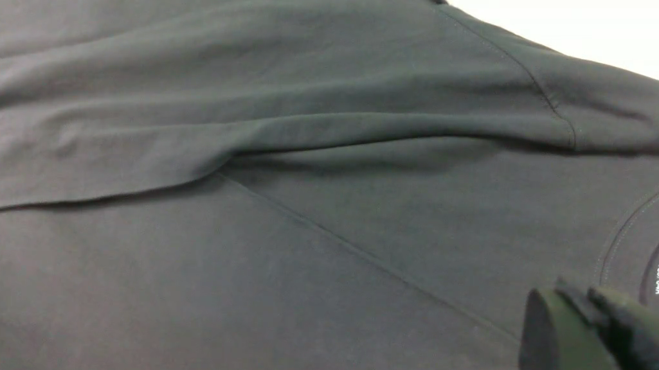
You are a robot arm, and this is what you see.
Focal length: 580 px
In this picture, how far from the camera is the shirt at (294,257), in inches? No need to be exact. I'd estimate 14 in.
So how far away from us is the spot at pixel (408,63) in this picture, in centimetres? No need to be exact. It's about 41 cm away.
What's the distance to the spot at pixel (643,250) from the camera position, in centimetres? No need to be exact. I'd estimate 33 cm.
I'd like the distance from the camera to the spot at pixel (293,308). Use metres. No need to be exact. 0.34 m, roughly.
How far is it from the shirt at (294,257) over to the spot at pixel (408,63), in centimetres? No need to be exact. Just about 16 cm.
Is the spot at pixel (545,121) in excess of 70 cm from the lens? no
